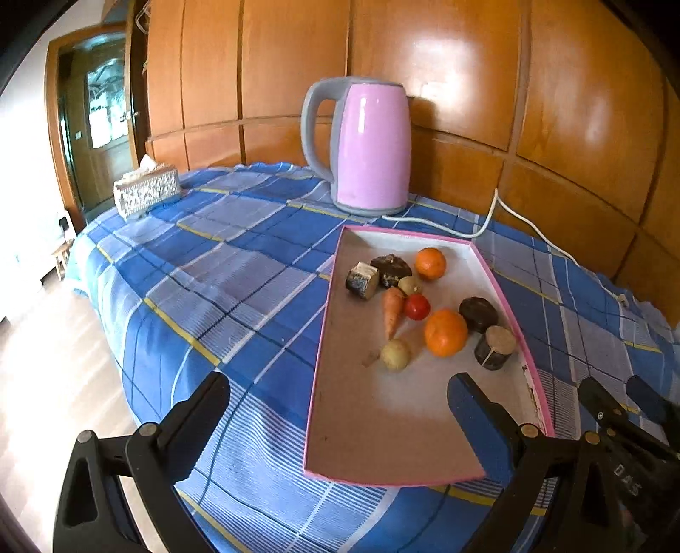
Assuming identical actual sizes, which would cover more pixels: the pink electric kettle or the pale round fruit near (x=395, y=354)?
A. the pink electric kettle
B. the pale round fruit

B

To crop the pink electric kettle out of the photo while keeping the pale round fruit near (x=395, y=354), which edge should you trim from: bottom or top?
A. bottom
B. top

B

